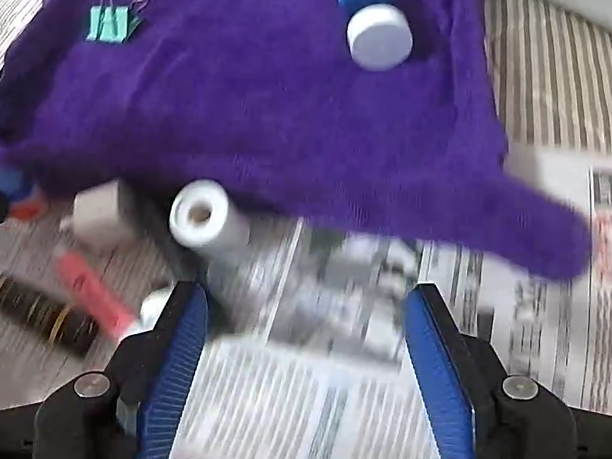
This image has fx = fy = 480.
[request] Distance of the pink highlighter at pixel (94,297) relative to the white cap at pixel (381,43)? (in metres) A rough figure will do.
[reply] My estimate is 0.20 m.
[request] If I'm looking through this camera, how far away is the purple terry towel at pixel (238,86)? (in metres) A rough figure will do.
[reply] 0.29 m from the camera.
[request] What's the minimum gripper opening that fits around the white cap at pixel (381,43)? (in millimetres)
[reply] My estimate is 35 mm.
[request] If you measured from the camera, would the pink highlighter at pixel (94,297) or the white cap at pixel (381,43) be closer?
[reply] I'd say the pink highlighter.
